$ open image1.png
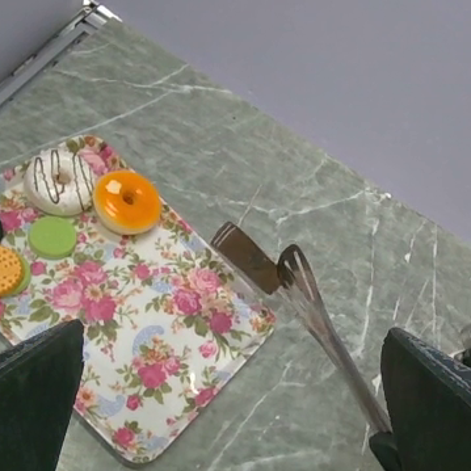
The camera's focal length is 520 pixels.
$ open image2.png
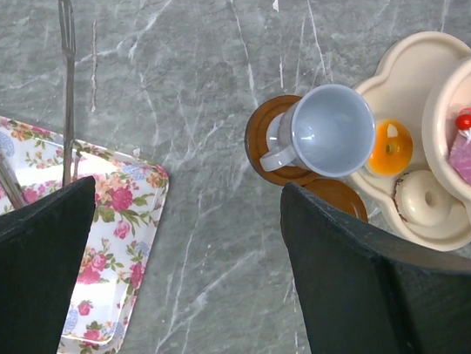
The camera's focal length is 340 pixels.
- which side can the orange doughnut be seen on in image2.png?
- right
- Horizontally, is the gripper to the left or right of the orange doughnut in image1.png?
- right
